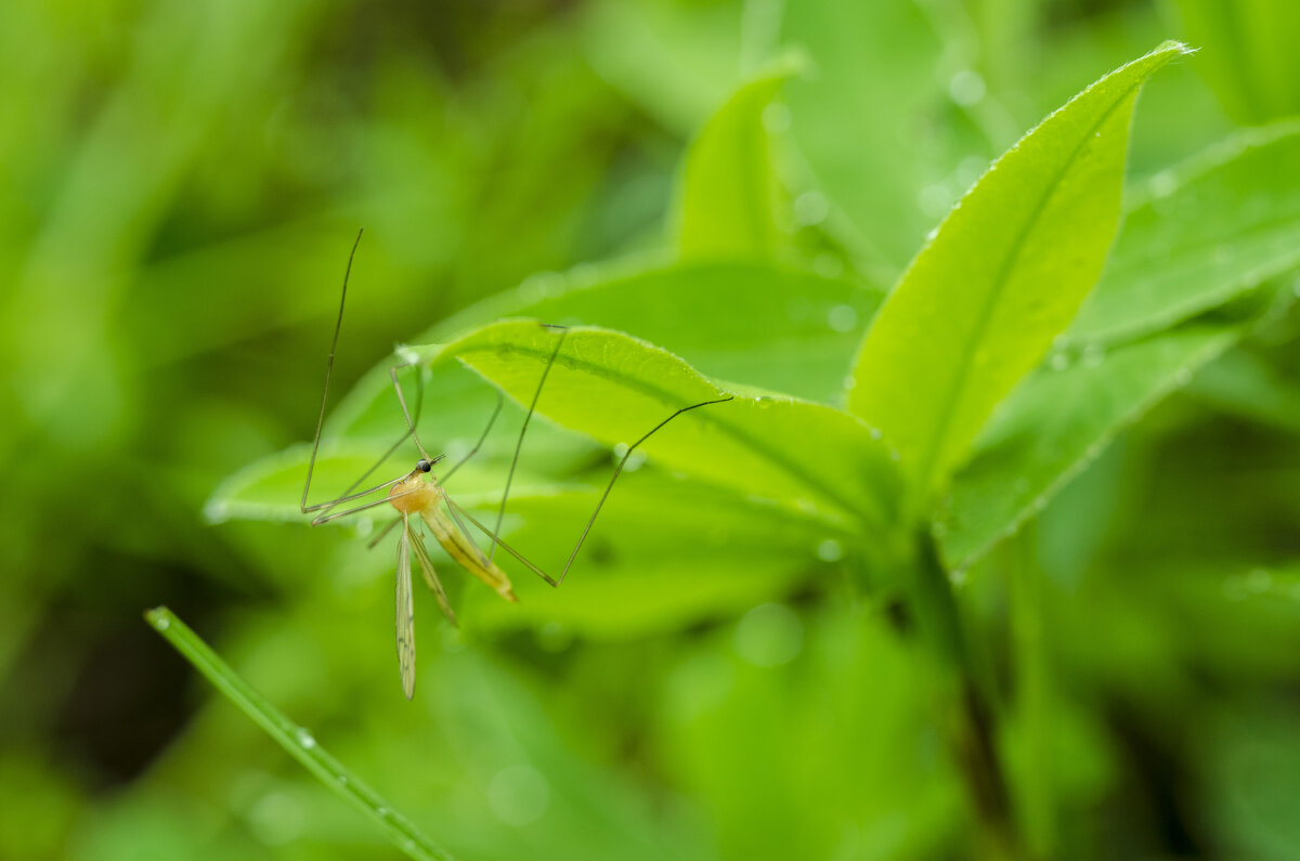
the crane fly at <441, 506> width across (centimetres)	2.8
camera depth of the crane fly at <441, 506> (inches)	5.6
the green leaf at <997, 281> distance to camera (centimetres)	9.8
